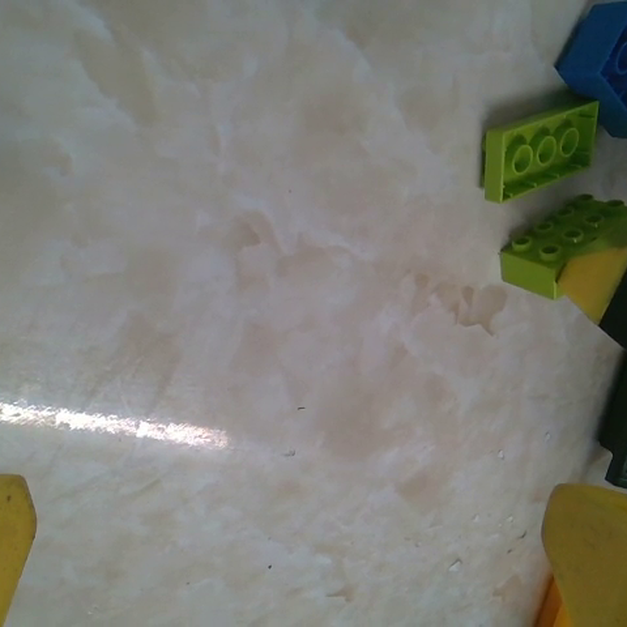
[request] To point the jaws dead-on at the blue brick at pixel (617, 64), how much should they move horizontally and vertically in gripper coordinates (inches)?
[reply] The in-plane displacement from the gripper axis to the blue brick at pixel (617, 64) amounts to 5.7 in to the right and 2.9 in up.
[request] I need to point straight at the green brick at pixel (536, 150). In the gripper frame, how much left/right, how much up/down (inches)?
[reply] It's 4.4 in to the right and 1.5 in up in the gripper's frame.
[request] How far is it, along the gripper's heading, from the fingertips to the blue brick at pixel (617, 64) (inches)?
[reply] Estimated 7.2 in.
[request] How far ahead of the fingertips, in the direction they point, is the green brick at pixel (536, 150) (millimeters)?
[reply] 171 mm or so.
